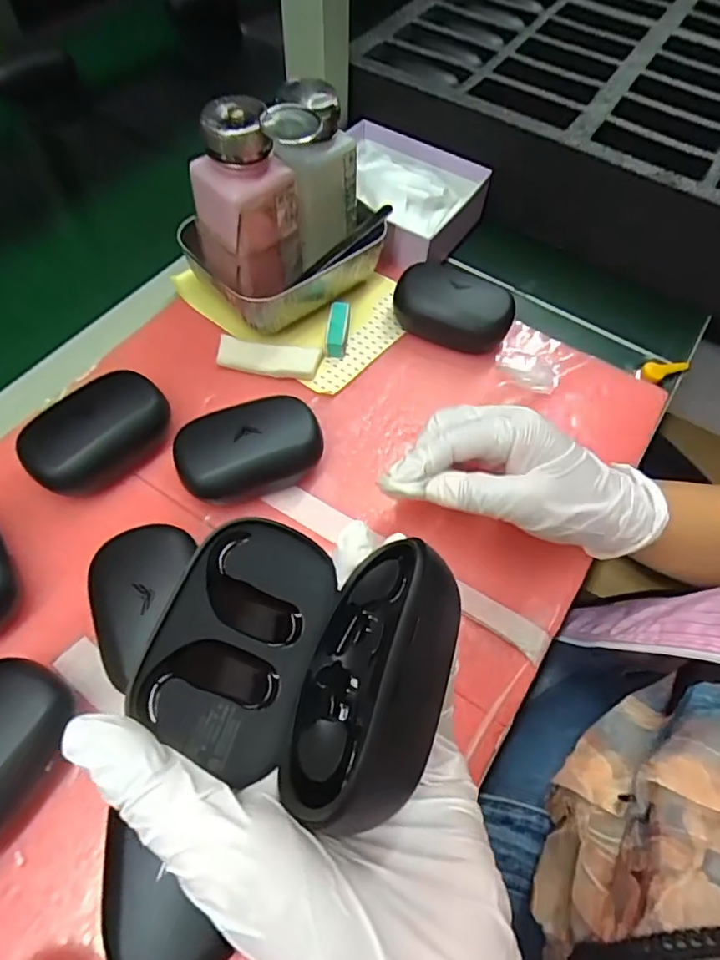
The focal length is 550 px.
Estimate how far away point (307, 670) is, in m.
0.15
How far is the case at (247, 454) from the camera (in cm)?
32.8
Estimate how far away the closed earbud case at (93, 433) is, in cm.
32.8
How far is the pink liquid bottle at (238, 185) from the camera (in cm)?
34.9
